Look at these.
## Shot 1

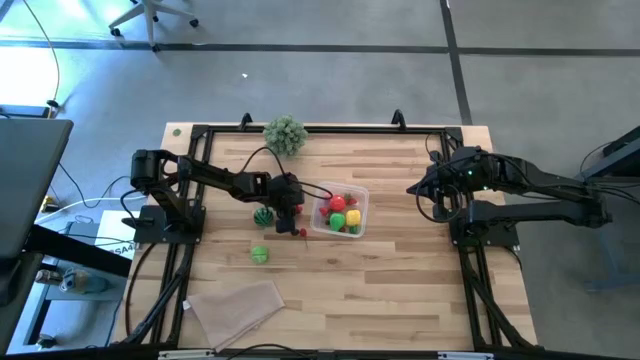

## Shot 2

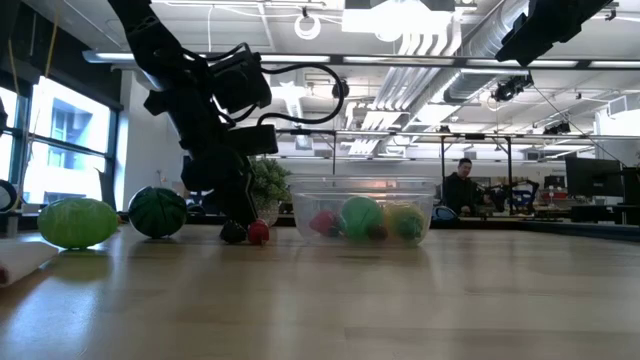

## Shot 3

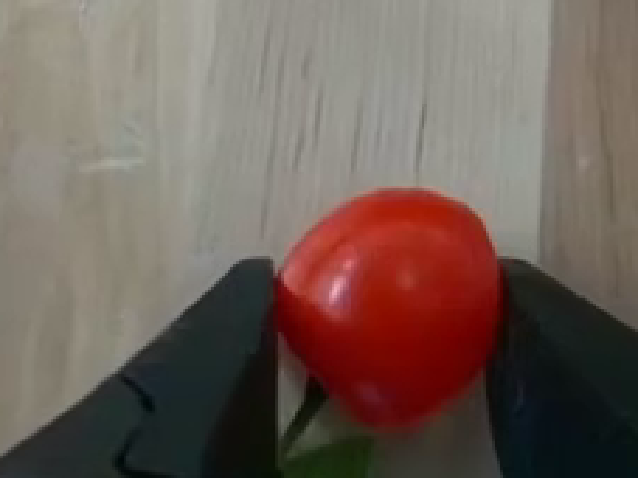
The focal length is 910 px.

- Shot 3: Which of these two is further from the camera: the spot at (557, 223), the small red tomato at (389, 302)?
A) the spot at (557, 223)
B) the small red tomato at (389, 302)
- A)
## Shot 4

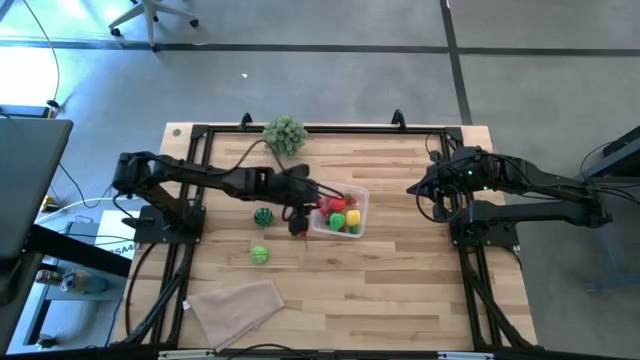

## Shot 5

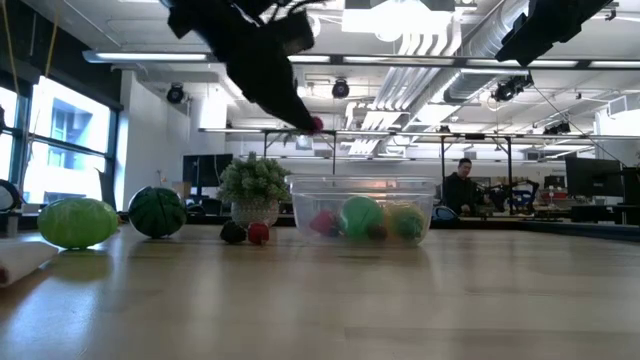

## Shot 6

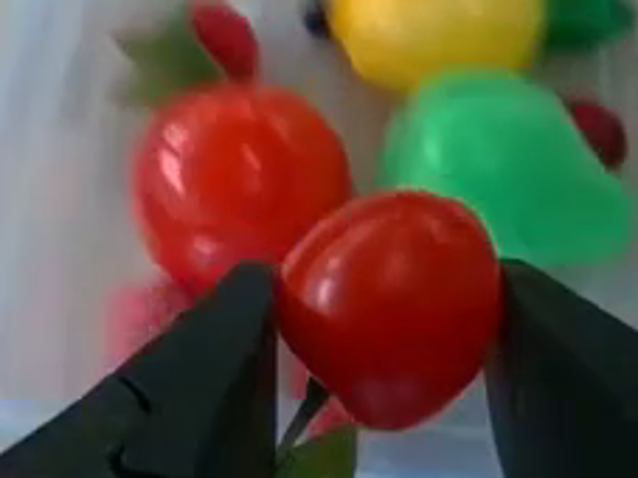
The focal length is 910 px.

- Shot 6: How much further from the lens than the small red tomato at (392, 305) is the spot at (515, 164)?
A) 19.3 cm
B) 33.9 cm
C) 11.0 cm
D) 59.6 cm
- C)
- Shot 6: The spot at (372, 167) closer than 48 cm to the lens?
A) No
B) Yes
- B)
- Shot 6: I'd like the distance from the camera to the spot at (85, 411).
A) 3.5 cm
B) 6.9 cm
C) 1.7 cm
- B)
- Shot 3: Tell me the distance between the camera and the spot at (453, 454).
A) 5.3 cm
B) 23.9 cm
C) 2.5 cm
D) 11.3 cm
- D)
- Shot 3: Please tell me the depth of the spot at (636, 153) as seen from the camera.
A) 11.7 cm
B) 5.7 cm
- A)
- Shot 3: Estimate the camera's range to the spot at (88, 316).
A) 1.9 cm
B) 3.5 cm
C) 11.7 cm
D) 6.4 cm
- C)
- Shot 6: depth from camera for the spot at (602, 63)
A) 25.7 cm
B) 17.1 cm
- A)
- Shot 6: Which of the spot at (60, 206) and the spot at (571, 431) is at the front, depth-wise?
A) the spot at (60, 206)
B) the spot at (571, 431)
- B)
